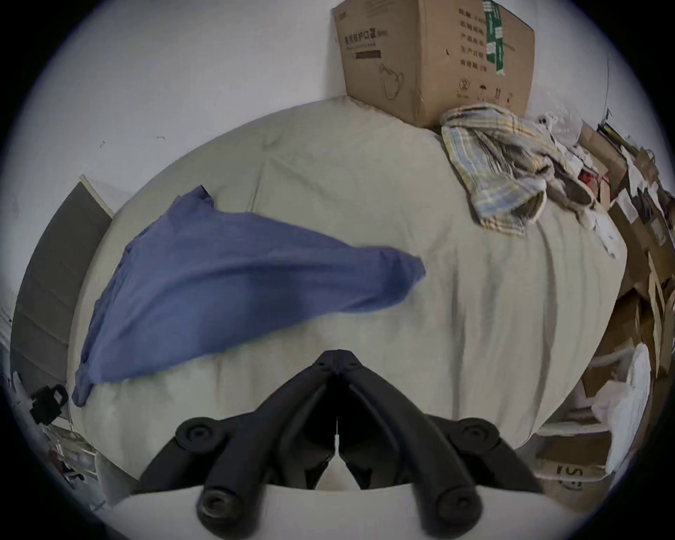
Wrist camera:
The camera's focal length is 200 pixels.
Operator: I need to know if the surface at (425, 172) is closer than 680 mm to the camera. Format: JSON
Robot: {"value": true}
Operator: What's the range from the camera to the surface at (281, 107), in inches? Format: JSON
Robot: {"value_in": 27.7}
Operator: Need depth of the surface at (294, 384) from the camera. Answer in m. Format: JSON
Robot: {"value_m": 0.074}
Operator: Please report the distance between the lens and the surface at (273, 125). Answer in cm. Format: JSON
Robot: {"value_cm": 55.5}
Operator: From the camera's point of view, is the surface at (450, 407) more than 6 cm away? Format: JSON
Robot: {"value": true}
